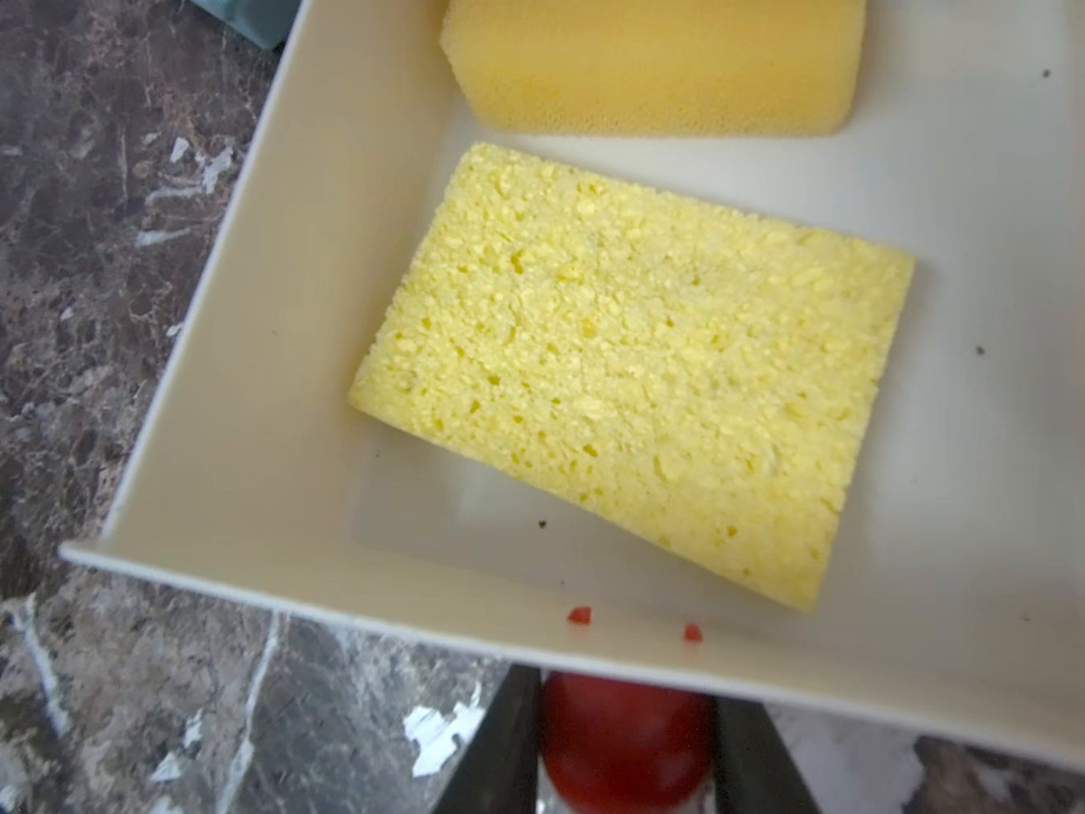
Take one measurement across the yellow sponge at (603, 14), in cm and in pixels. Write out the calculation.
Real size: about 11.2 cm
Opposite edges: (446, 14), (863, 14)
Size in pixels = 863 - 446 = 417 px
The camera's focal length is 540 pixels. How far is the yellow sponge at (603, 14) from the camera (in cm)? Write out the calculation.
Distance = focal length * real size / size in pixels = 540 * 11.2 / 417 = 14.5 cm
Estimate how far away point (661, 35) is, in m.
0.14
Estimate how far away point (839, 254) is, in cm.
14.0
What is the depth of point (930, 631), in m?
0.12
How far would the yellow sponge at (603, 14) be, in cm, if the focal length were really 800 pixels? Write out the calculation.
Distance = focal length * real size / size in pixels = 800 * 11.2 / 417 = 21.5 cm
